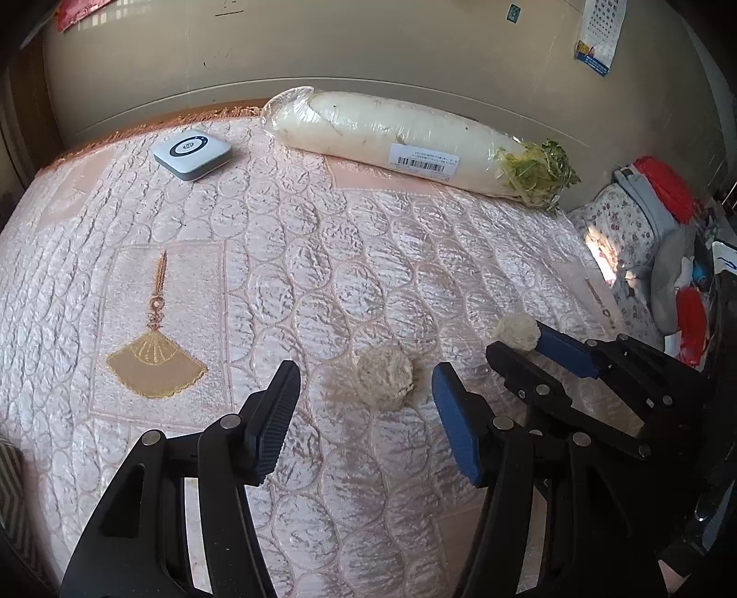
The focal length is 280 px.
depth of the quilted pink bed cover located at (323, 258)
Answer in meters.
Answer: Close to 0.191 m.
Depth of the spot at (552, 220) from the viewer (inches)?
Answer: Somewhere near 10.4 in.
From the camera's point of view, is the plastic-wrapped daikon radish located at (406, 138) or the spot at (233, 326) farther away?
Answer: The plastic-wrapped daikon radish located at (406, 138) is farther.
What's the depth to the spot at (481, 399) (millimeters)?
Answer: Close to 91 mm.
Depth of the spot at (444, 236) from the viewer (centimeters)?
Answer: 22.2 cm or so.
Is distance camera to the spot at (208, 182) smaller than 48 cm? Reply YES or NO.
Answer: YES
